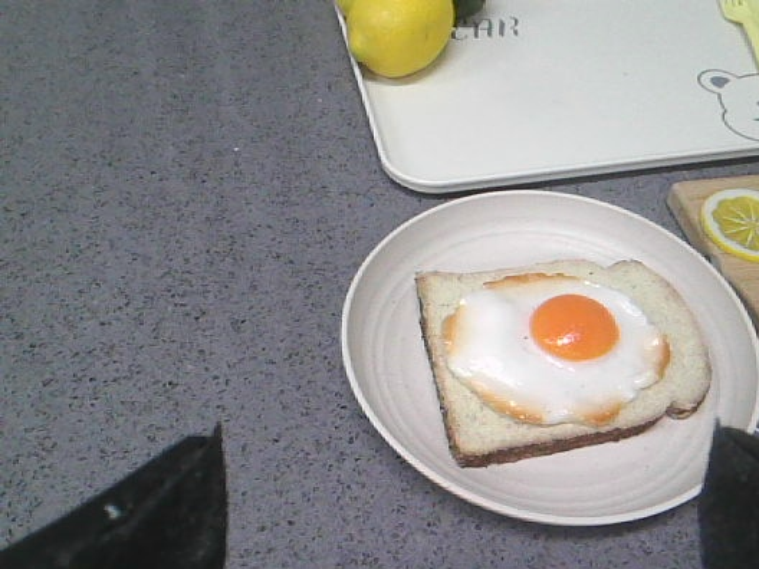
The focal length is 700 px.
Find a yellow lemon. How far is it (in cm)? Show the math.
Position in the image: (397, 36)
Opposite edges: (348, 38), (449, 38)
Size in pixels = 449 - 348 = 101 px
Physical size ~ 7.1 cm
Distance from the camera = focal length * physical size / size in pixels = 700 * 7.1 / 101 = 49.2 cm
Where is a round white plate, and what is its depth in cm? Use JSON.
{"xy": [643, 474], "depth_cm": 31.0}
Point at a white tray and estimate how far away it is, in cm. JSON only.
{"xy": [554, 89], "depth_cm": 51.7}
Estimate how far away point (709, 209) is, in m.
0.411
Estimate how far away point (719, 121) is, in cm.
50.5
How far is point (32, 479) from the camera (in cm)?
29.5
